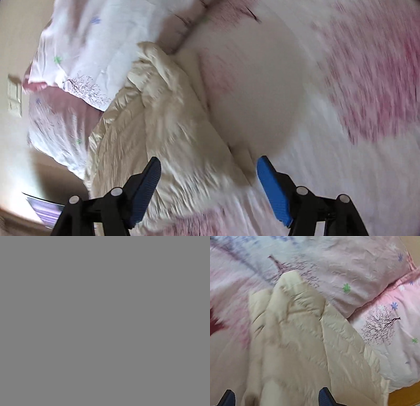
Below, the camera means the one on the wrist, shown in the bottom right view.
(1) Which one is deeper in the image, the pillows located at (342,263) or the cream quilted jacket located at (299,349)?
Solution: pillows
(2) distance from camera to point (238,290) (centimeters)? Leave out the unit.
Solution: 21.6
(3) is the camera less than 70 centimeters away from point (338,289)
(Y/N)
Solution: Y
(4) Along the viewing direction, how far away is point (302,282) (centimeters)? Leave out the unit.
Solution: 22.6
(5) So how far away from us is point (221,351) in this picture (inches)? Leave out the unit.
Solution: 5.5
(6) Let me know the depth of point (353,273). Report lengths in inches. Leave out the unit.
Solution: 13.2
